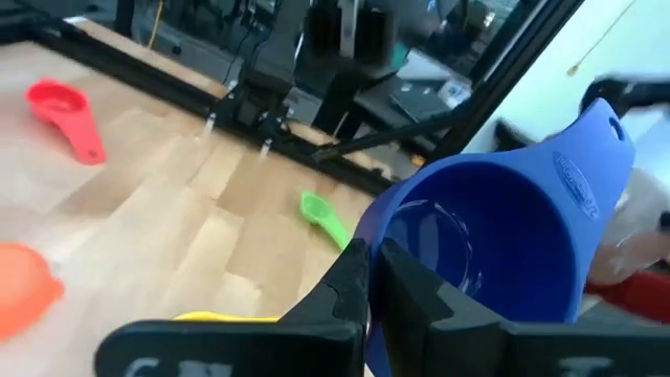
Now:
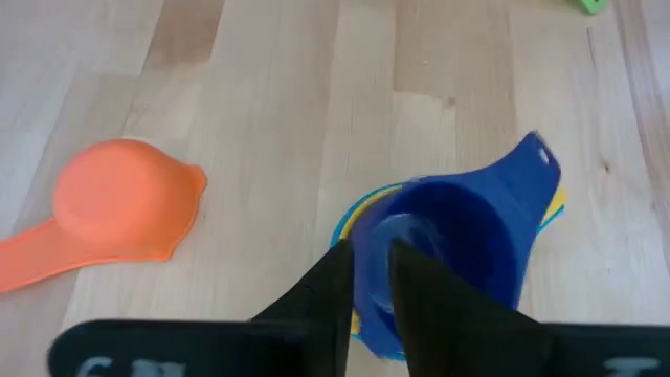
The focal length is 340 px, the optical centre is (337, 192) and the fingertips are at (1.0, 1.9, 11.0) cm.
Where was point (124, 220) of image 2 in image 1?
out of view
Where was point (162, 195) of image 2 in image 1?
[31, 288]
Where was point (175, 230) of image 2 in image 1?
[18, 322]
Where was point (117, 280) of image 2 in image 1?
out of view
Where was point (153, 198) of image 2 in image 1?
[24, 288]
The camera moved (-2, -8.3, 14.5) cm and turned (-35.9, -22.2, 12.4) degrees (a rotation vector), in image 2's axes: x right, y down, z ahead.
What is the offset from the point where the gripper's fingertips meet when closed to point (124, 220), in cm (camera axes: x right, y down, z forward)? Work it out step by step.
Same point in image 1: out of view, so can't triangulate
Estimated depth ≈ 17.9 cm
Right of the camera ≈ -11.4 cm
Down from the camera ≈ 1.5 cm
From the fingertips = (right, down, depth) - fingertips = (-11.4, 1.5, 17.9) - (1.0, 1.9, 11.0) = (-12.4, -0.4, 6.9) cm
Would the fingertips close on that exact spot? no
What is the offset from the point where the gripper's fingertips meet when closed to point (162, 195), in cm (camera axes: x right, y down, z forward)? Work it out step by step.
Same point in image 1: (31, 288)
Lens distortion: small
With the camera's turn undone = (31, 288) rotated by (35.9, 22.2, -12.4) degrees = (218, 108)
Shift in y = 108 - 195 = -87 px
Pixels from centre = 108 - 192 = -84 px
Depth = (focal length × move down - pixels from centre × move ahead) / shift = (340 × (-8.3) - (-84) × 14.5) / (-87) = (-2822 - (-1218)) / (-87) = -1604 / (-87) = 18.4 cm
Right of the camera = (x - centre x) × depth / focal length = (162 - 337) × 18.4 / 340 = -9.5 cm
Down from the camera = (y - centre y) × depth / focal length = (195 - 192) × 18.4 / 340 = 0.2 cm
From the fingertips = (right, down, depth) - fingertips = (-9.5, 0.2, 18.4) - (1.0, 1.9, 11.0) = (-10.5, -1.7, 7.4) cm
Would the fingertips close on that exact spot? no
